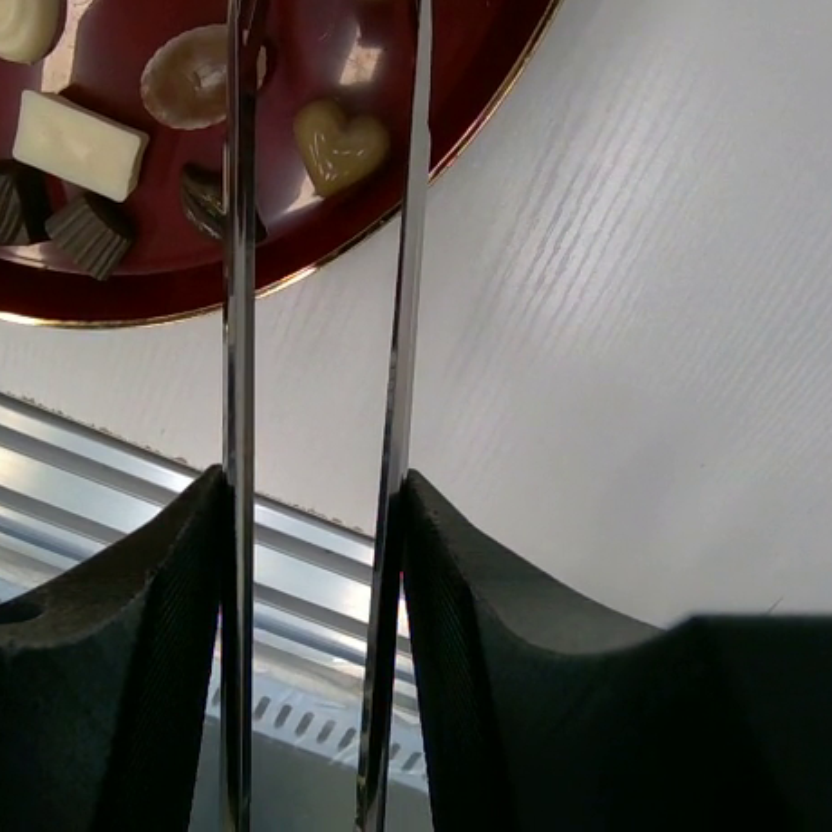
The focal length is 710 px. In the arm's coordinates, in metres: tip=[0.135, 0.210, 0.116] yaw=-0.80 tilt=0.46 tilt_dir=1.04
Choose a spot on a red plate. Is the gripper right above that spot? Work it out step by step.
Red plate: pixel (337, 37)
Spot straight below the gripper: (359, 321)
Gap right in the image ≈ -0.008 m
Gap up in the image ≈ 0.088 m
Image right, in the arm's axes = (cos(yaw), sin(yaw)) = (cos(-0.80), sin(-0.80)) = (0.697, -0.717)
Image up, in the arm's axes = (-sin(yaw), cos(yaw)) = (0.717, 0.697)
Move = gap right × image right + gap up × image up = -0.008 × (0.697, -0.717) + 0.088 × (0.717, 0.697) = (0.058, 0.067) m
Goal = tip + move = (0.135, 0.210) + (0.058, 0.067) = (0.193, 0.277) m
Length of the move = √(0.058² + 0.067²) = 0.089 m
Lined up (within 0.02 m)? 0.089 ≥ 0.02, so no
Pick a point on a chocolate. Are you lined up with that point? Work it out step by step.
Chocolate: pixel (89, 230)
Spot straight below the gripper: (359, 321)
Gap right in the image ≈ -0.083 m
Gap up in the image ≈ 0.033 m
Image right, in the arm's axes = (cos(yaw), sin(yaw)) = (cos(-0.80), sin(-0.80)) = (0.697, -0.717)
Image up, in the arm's axes = (-sin(yaw), cos(yaw)) = (0.717, 0.697)
Move = gap right × image right + gap up × image up = -0.083 × (0.697, -0.717) + 0.033 × (0.717, 0.697) = (-0.034, 0.083) m
Goal = tip + move = (0.135, 0.210) + (-0.034, 0.083) = (0.101, 0.293) m
Length of the move = √((-0.034)² + 0.083²) = 0.090 m
Lined up (within 0.02 m)? 0.090 ≥ 0.02, so no
